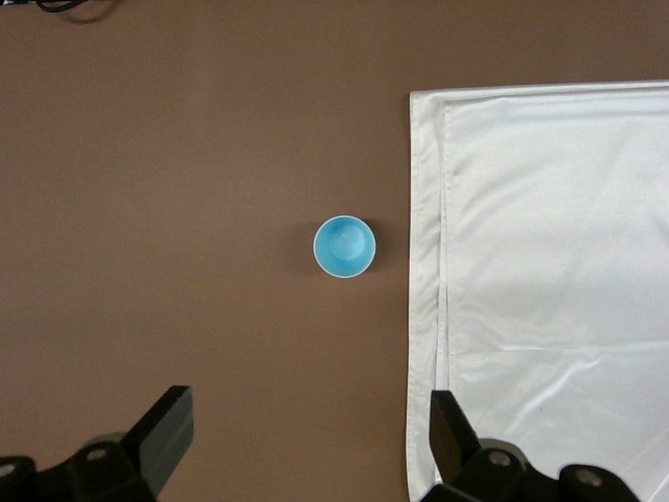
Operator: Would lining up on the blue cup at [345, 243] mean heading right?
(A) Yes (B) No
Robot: A
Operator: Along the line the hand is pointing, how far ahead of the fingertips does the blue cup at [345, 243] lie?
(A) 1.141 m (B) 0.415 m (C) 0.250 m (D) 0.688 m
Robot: B
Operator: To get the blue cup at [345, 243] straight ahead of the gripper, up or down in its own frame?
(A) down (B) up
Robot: B
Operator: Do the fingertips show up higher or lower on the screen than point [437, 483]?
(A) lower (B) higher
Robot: B
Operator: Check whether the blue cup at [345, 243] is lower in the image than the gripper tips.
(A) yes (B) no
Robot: B
